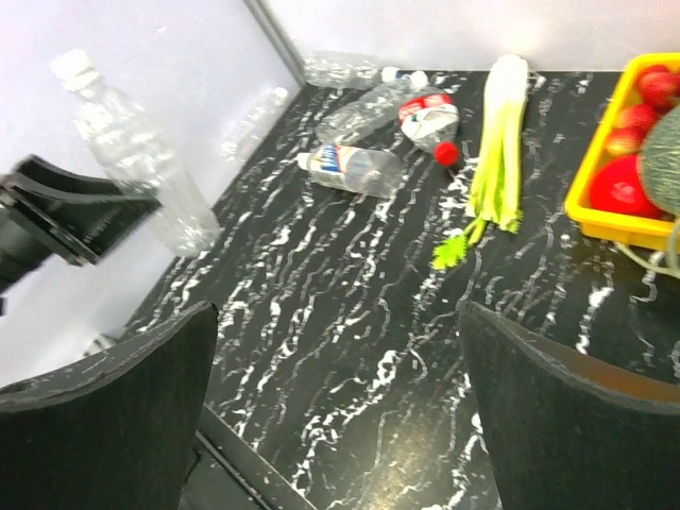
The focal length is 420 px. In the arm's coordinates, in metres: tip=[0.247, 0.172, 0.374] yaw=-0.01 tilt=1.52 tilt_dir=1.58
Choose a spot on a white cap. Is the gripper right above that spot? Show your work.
White cap: at (74, 66)
Spot straight below the gripper: (507, 474)
Gap right in the picture ≈ -0.231 m
Gap up in the picture ≈ 0.279 m
Picture right, in the arm's axes = (cos(yaw), sin(yaw)) = (cos(-0.01), sin(-0.01)) = (1.000, -0.010)
Picture up, in the arm's axes = (-sin(yaw), cos(yaw)) = (0.010, 1.000)
Move = gap right * picture right + gap up * picture up = -0.231 * (1.000, -0.010) + 0.279 * (0.010, 1.000) = (-0.228, 0.281) m
Goal = tip + move = (0.247, 0.172) + (-0.228, 0.281) = (0.019, 0.453) m
Distance to move = sqrt((-0.228)^2 + 0.281^2) = 0.362 m
Lined up (within 0.02 m)? 0.362 >= 0.02, so no
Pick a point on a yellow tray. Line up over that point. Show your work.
Yellow tray: at (633, 231)
Spot straight below the gripper: (507, 474)
Gap right in the picture ≈ 0.180 m
Gap up in the picture ≈ 0.196 m
Picture right, in the arm's axes = (cos(yaw), sin(yaw)) = (cos(-0.01), sin(-0.01)) = (1.000, -0.010)
Picture up, in the arm's axes = (-sin(yaw), cos(yaw)) = (0.010, 1.000)
Move = gap right * picture right + gap up * picture up = 0.180 * (1.000, -0.010) + 0.196 * (0.010, 1.000) = (0.182, 0.194) m
Goal = tip + move = (0.247, 0.172) + (0.182, 0.194) = (0.429, 0.366) m
Distance to move = sqrt(0.182^2 + 0.194^2) = 0.266 m
Lined up to begin with (within 0.02 m)? 0.266 >= 0.02, so no
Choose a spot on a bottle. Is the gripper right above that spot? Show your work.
Bottle: at (123, 138)
Spot straight below the gripper: (507, 474)
Gap right in the picture ≈ -0.230 m
Gap up in the picture ≈ 0.250 m
Picture right, in the arm's axes = (cos(yaw), sin(yaw)) = (cos(-0.01), sin(-0.01)) = (1.000, -0.010)
Picture up, in the arm's axes = (-sin(yaw), cos(yaw)) = (0.010, 1.000)
Move = gap right * picture right + gap up * picture up = -0.230 * (1.000, -0.010) + 0.250 * (0.010, 1.000) = (-0.228, 0.252) m
Goal = tip + move = (0.247, 0.172) + (-0.228, 0.252) = (0.019, 0.424) m
Distance to move = sqrt((-0.228)^2 + 0.252^2) = 0.340 m
Lined up (within 0.02 m)? 0.340 >= 0.02, so no
